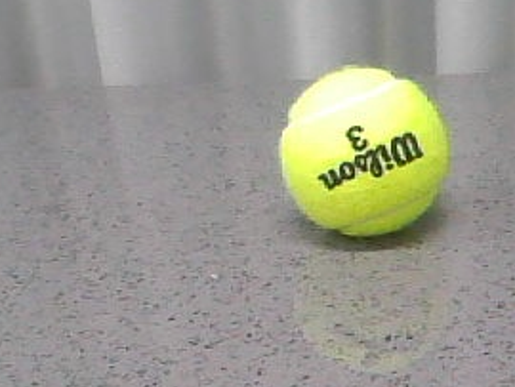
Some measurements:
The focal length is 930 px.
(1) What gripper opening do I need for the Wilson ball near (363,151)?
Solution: Roughly 2.6 inches.
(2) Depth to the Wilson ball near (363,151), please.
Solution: Roughly 14.0 inches.
